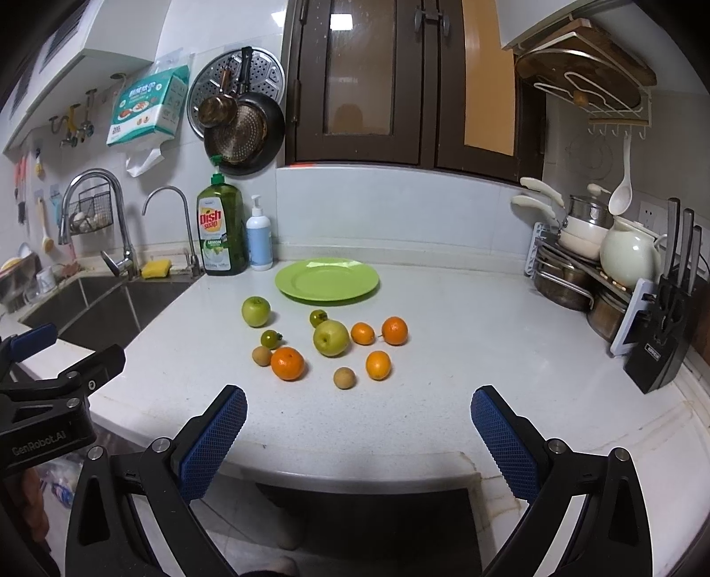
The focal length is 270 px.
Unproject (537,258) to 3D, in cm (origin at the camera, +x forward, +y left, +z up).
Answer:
(62.3, -48.8, 12.8)

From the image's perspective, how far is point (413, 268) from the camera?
0.691 metres

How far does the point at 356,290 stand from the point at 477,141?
0.557m

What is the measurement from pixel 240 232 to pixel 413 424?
0.564 metres

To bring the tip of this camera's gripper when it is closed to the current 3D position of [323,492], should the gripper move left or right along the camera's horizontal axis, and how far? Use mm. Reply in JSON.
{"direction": "left", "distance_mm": 35}

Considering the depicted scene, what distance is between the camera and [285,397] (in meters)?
0.308

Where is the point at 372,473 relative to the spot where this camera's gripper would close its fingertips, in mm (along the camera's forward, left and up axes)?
(97, -12, -124)

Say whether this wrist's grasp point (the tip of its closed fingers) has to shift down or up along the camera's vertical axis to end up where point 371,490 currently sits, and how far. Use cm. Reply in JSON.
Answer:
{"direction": "down", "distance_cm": 14.2}

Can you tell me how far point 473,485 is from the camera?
215 millimetres

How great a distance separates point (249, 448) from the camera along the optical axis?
23.9 centimetres

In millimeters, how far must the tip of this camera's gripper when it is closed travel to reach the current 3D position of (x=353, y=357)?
255

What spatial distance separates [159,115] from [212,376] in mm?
654

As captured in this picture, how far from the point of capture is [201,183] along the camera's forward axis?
0.619m

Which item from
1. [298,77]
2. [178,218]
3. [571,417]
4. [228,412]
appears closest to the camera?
[228,412]

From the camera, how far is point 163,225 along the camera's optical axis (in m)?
0.676

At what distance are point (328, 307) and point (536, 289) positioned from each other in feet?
1.815

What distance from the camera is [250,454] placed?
23.3cm

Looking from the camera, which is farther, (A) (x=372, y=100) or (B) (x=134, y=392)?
(A) (x=372, y=100)

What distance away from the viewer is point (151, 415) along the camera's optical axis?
248mm

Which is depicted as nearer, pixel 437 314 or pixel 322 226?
pixel 437 314

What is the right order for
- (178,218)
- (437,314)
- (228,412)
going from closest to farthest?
(228,412), (437,314), (178,218)

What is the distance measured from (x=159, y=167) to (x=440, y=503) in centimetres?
99.1

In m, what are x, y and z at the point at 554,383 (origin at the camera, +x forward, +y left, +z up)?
(0.325, -0.297, -0.119)

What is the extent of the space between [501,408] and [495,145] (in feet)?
2.647

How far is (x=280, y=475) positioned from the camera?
0.220 m

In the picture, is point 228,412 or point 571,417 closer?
point 228,412

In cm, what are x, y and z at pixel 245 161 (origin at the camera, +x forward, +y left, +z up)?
(56.5, 27.9, 35.4)
